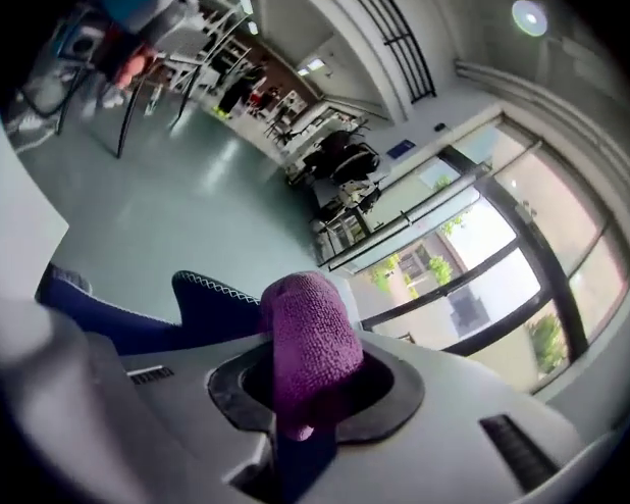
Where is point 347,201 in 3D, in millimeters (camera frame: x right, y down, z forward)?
(467, -739, 2147)

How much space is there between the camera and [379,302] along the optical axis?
2.065m

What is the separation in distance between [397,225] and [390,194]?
1123 millimetres

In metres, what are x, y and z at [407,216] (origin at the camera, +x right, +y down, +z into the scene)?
(0.983, -0.376, 1.463)

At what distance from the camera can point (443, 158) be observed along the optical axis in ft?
6.042

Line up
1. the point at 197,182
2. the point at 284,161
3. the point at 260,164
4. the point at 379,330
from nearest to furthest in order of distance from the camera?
the point at 197,182
the point at 379,330
the point at 260,164
the point at 284,161

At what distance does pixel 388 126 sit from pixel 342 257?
2.917 metres

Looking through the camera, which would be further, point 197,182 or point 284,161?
point 284,161

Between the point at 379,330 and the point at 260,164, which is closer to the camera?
the point at 379,330

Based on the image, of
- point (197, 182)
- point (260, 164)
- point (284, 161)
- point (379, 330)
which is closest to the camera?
point (197, 182)

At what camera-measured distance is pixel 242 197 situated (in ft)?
5.262

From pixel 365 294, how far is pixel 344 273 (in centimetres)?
46.7

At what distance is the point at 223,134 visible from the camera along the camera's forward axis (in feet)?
6.379

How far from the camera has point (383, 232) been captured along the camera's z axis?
5.251 ft

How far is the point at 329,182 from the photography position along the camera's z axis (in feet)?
9.411

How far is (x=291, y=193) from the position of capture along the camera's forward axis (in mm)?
2705

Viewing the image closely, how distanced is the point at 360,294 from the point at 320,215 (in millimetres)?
1440

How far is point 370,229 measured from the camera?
1.982m

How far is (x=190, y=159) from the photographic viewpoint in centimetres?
121.4

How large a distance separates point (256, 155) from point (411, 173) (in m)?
2.759

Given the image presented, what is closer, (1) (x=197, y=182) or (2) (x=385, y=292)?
(1) (x=197, y=182)

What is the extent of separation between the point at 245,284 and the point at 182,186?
1.034 meters

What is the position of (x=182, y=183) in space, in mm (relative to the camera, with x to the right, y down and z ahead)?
(-1181, -609, 1059)
